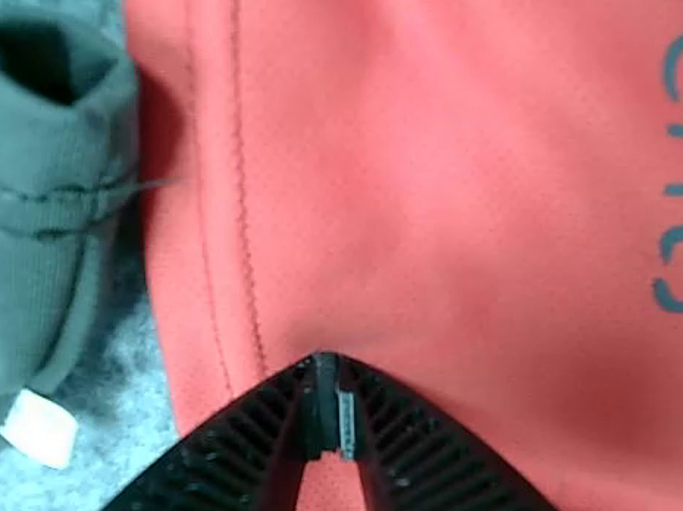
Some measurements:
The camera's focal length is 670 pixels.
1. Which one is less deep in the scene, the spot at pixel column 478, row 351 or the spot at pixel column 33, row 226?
That's the spot at pixel column 33, row 226.
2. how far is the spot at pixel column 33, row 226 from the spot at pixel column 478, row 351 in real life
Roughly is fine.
That's roughly 7 centimeters.
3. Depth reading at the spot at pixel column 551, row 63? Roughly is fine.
Roughly 10 centimeters.
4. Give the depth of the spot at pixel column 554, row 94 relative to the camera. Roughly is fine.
Roughly 11 centimeters.
